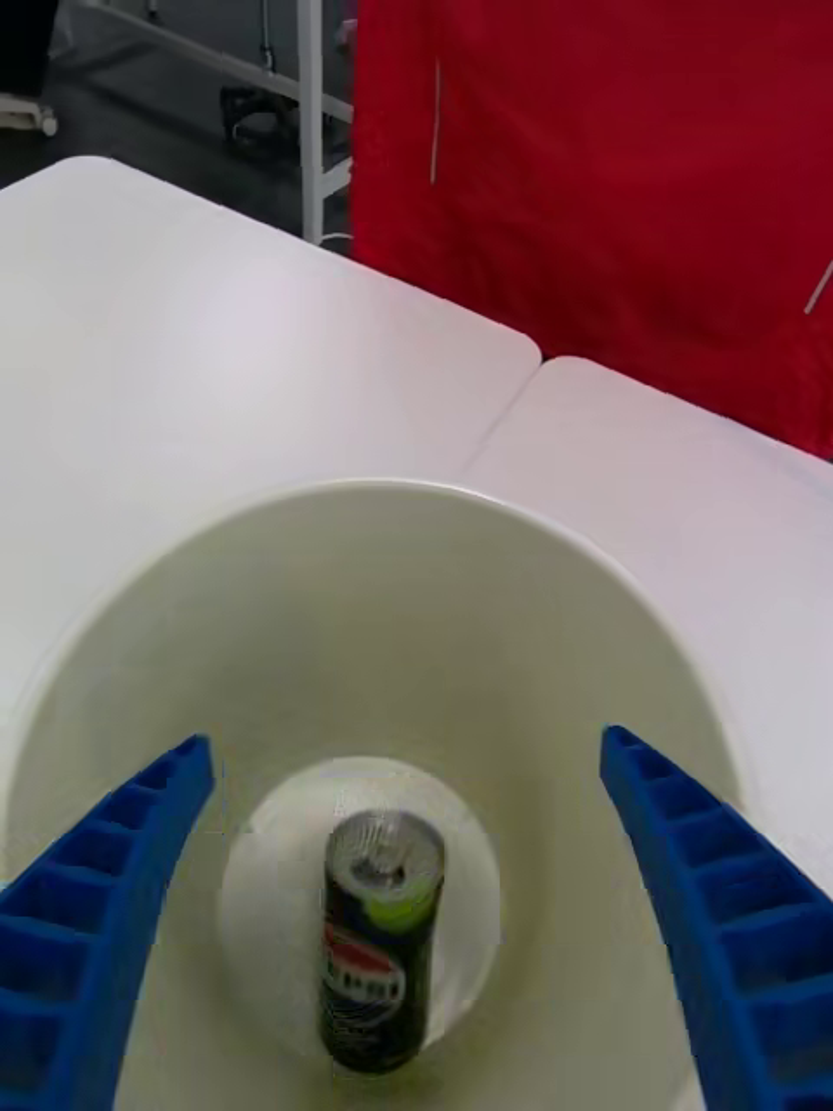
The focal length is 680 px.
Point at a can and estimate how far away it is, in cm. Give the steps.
Pixel: (379, 938)
Endpoints: (323, 938), (430, 945)
Size in pixels = √((430 - 323)² + (945 - 938)²) = 107 px
Physical size ≈ 4.7 cm
Distance = focal length × physical size / size in pixels = 680 × 4.7 / 107 = 29.9 cm
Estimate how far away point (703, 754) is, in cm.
20.8
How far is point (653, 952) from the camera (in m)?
0.216
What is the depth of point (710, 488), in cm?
56.9
